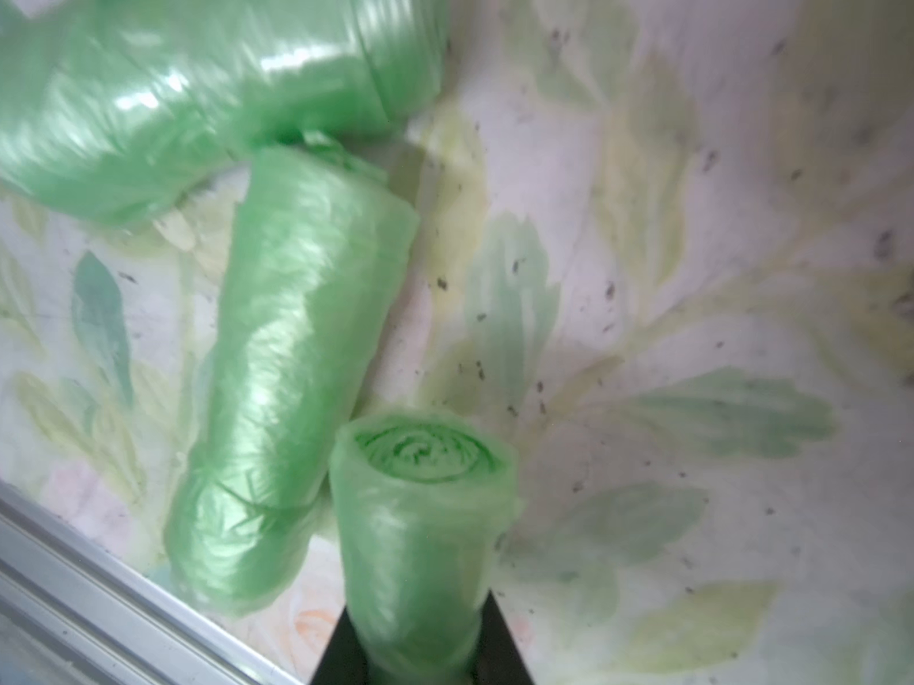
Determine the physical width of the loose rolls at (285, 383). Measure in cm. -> Somewhere near 3.3 cm.
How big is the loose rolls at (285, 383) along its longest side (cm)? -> I'd say 10.8 cm.
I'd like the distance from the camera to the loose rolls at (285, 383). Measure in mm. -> Somewhere near 84 mm.
